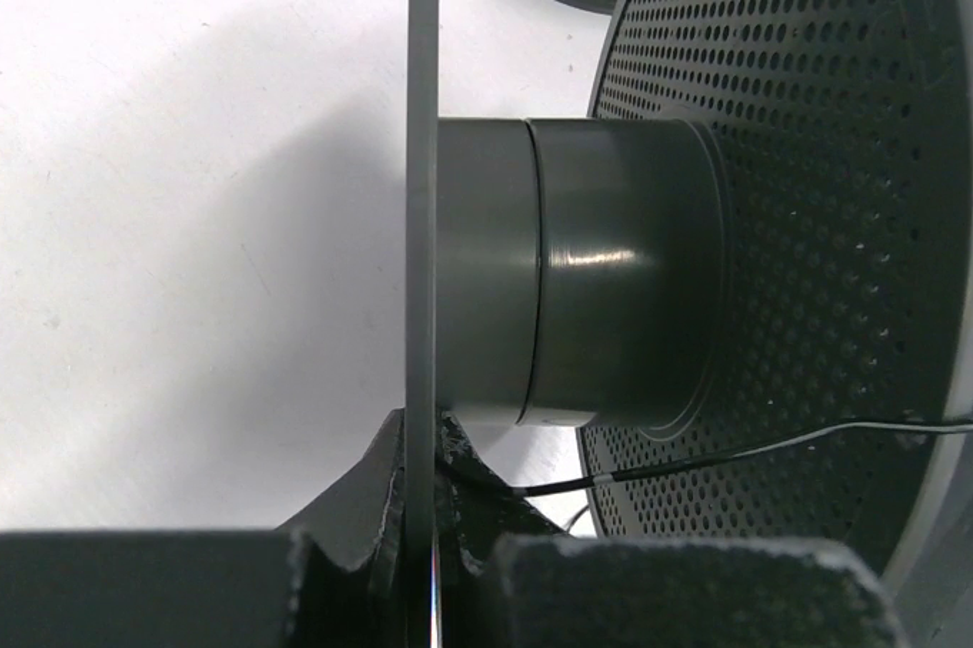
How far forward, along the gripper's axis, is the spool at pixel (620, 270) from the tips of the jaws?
Estimated 1.2 inches.
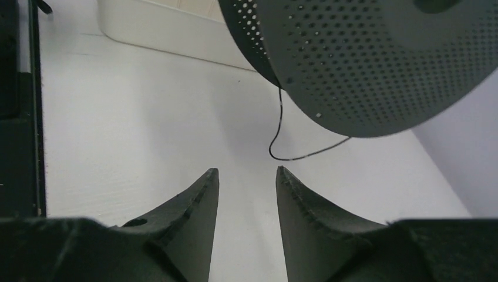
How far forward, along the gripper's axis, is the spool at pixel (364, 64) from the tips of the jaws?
Estimated 1.0 inches.
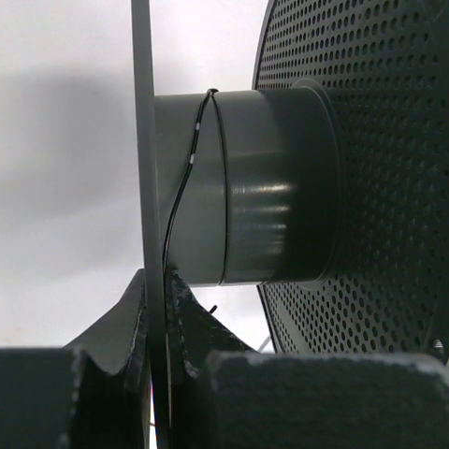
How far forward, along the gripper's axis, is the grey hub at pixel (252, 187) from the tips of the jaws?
Estimated 1.0 inches.
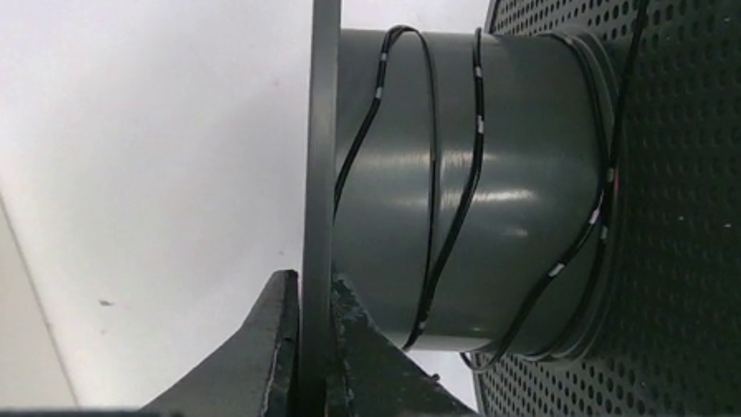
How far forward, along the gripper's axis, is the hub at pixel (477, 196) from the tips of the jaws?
Estimated 0.7 inches.
